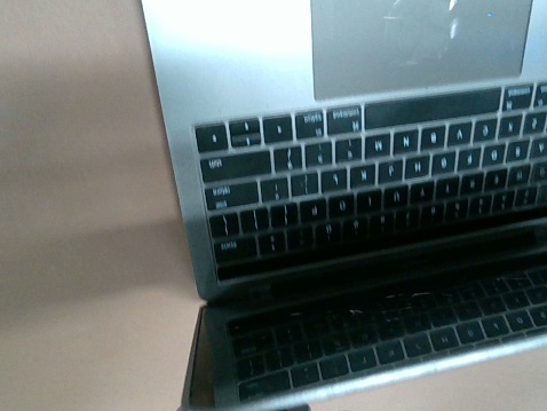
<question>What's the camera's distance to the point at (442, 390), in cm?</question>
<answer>39.7</answer>
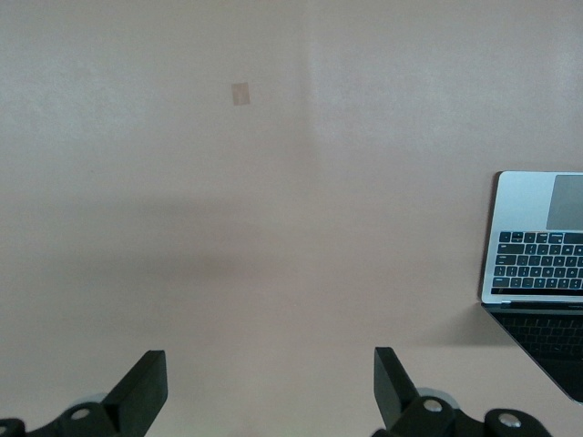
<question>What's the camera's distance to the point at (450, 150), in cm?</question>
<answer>51.4</answer>
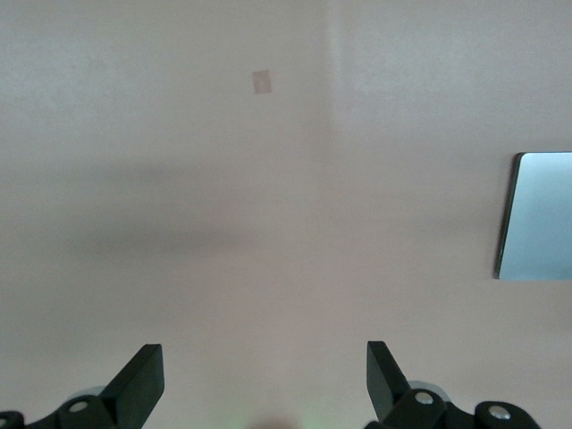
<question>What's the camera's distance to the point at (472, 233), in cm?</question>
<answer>55.2</answer>
